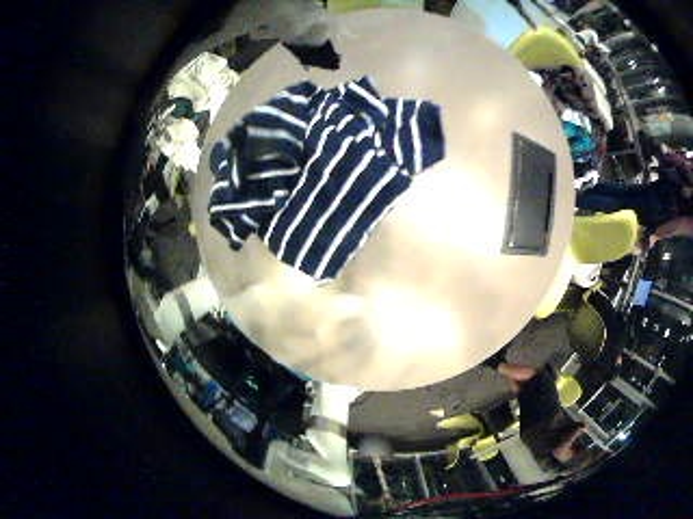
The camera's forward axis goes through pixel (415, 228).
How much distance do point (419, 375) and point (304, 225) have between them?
361 mm

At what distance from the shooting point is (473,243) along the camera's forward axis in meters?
0.26

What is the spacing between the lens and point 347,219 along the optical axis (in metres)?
0.18

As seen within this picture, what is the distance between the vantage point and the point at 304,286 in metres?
0.22

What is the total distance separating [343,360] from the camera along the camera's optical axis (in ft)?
0.80

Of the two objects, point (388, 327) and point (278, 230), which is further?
point (388, 327)

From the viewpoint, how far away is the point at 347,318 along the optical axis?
236 millimetres

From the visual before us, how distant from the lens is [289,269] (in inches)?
8.38

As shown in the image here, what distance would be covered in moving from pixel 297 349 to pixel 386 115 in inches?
17.02

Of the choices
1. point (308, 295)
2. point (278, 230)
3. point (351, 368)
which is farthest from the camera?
point (351, 368)

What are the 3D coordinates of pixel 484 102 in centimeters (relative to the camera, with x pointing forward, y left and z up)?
(23.6, -12.5, 23.1)

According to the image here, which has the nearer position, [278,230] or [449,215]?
[278,230]

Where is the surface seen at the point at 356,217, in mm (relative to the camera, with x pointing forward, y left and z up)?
(179, 68, 13)

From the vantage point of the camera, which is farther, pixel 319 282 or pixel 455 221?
pixel 455 221

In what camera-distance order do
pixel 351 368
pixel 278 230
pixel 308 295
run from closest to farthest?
pixel 278 230 < pixel 308 295 < pixel 351 368

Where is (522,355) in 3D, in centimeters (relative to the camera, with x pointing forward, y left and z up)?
(131.8, -122.2, -145.1)

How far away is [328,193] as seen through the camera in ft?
0.55

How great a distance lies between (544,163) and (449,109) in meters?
0.23

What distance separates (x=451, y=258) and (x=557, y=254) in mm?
276

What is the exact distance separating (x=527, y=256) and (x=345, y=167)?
1.127 feet

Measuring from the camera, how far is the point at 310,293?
0.729 feet

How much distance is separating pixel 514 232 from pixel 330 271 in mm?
300

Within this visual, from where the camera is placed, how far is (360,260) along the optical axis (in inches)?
9.11
